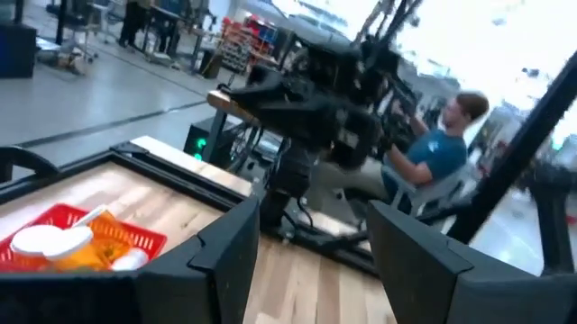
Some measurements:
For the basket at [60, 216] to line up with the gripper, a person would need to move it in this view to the right.
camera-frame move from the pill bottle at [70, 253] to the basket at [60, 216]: 3 inches to the left, 1 inch up and 4 inches forward
